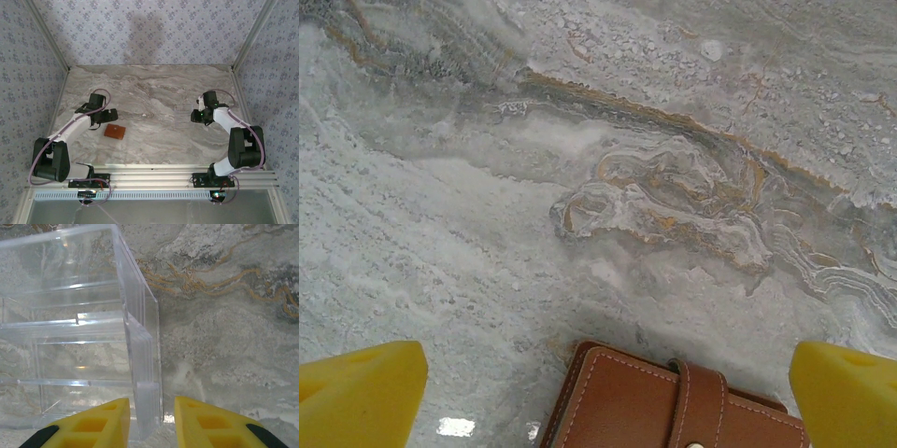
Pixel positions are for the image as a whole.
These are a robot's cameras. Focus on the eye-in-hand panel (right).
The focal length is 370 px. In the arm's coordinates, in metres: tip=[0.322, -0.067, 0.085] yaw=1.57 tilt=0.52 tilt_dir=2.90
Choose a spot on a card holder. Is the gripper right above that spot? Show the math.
Card holder: at (673, 410)
Where the gripper would land: (586, 311)
Gap right in the image ~ 0.033 m
Gap up in the image ~ -0.037 m
Image right, in the arm's axes = (cos(yaw), sin(yaw)) = (cos(1.57), sin(1.57)) = (0.001, 1.000)
Image up, in the arm's axes = (-sin(yaw), cos(yaw)) = (-1.000, 0.001)
Move = gap right * image right + gap up * image up = 0.033 * (0.001, 1.000) + (-0.037) * (-1.000, 0.001) = (0.037, 0.033) m
Goal = tip + move = (0.322, -0.067) + (0.037, 0.033) = (0.359, -0.034) m
Distance to move = sqrt(0.037**2 + 0.033**2) = 0.050 m
Lined up (within 0.02 m)? 0.050 >= 0.02, so no
